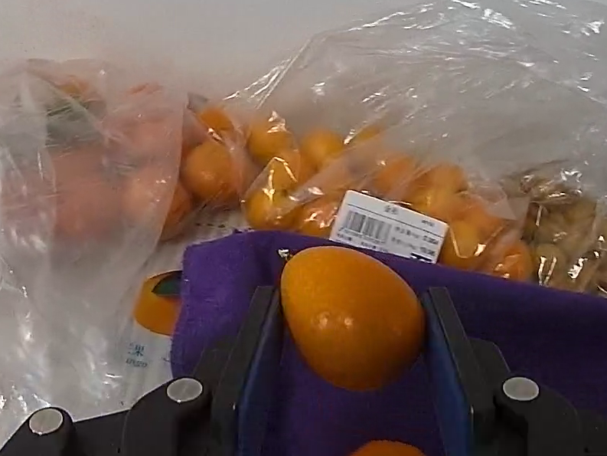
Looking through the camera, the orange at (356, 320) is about 100 mm away.
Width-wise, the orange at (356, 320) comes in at 30 mm.
